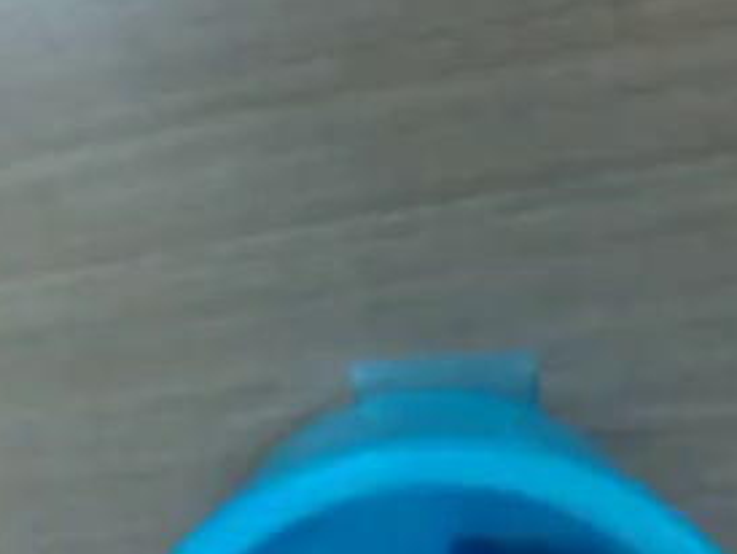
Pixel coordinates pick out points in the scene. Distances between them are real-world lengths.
The segment joining the spot at pixel (638, 178) and the spot at pixel (665, 283) has a length of 0.02 m.
Seen from the camera, the spot at pixel (254, 14) lies at a depth of 0.28 m.
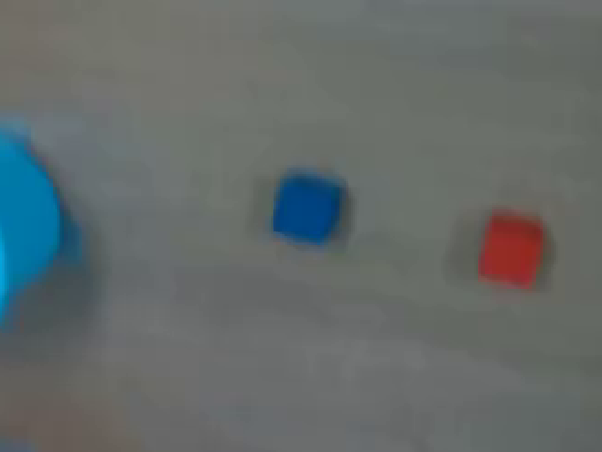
The segment joining the spot at pixel (238, 224) and the spot at pixel (441, 61) has a length of 0.13 m.
Seen from the camera, the spot at pixel (306, 251) lies at a depth of 0.54 m.
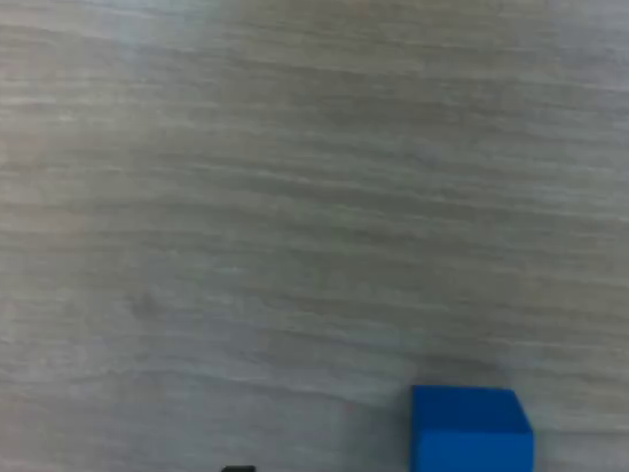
The segment joining the spot at pixel (537, 364) and the spot at pixel (411, 320) has a length of 0.03 m.
Seen from the camera, the spot at pixel (21, 233) lies at a depth of 0.18 m.
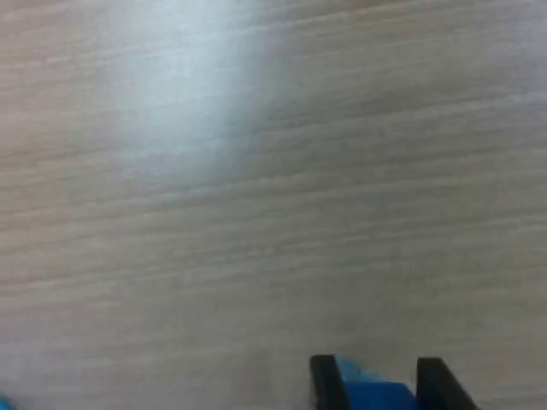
The segment joining the spot at pixel (535, 160) and the spot at pixel (279, 85) has a length of 0.09 m.
Seen from the camera, the spot at pixel (389, 148) lies at a depth of 0.18 m.
